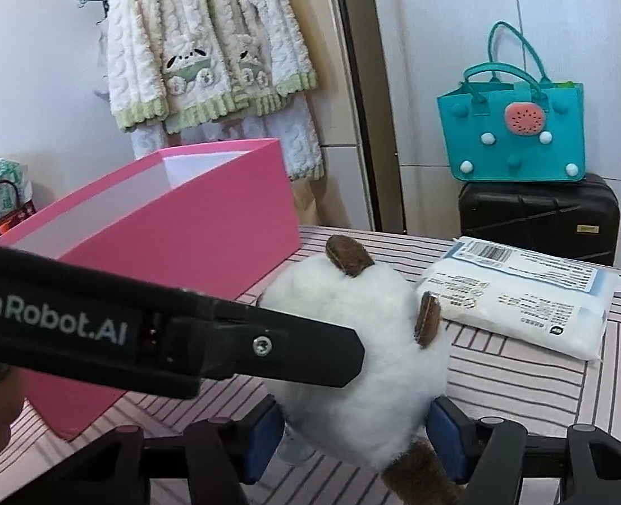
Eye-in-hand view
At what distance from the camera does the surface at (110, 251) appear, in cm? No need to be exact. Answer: Around 25 centimetres.
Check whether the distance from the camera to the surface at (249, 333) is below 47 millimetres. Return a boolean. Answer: False
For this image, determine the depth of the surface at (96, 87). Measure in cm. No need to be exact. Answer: 133 centimetres, roughly.
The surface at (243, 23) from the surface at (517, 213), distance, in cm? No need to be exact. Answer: approx 87 centimetres
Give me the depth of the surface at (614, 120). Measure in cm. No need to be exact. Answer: Around 75 centimetres.
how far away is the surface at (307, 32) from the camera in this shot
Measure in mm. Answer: Depth: 1159 millimetres.
